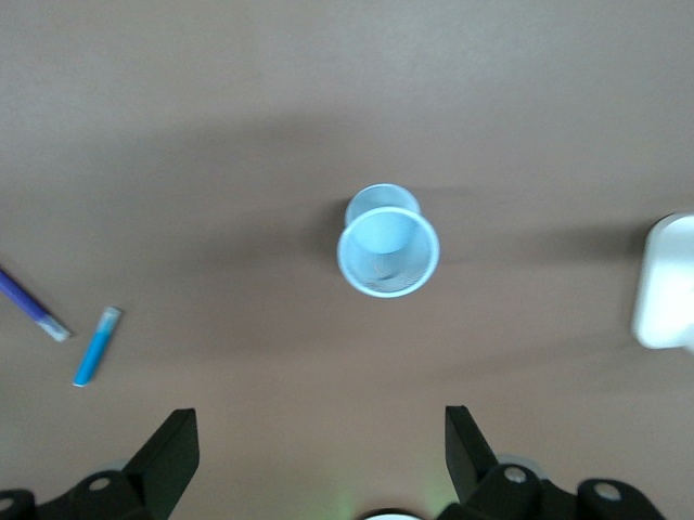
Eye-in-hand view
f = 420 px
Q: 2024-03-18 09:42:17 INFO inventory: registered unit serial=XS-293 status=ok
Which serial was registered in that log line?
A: XS-293
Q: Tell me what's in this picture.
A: Two light blue cups sit on a plain greyish surface, with two marker-like sticks to the left, a white object at the right edge and my black gripper fingers at the bottom.
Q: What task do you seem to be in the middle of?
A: I seem to be getting ready to pick up or sort the cups and markers on the surface.
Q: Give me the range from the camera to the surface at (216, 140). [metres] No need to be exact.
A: 0.44 m
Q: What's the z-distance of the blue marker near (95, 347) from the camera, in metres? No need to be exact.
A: 0.53 m
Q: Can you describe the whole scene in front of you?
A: I'm looking down at a plain grey-brown surface with soft shadows across it. Two light blue cups are near the middle, a purple-blue and a bright blue marker-like stick lie on the left, and a rounded white object is partly cut off on the right. My two black gripper fingers reach in from the bottom.
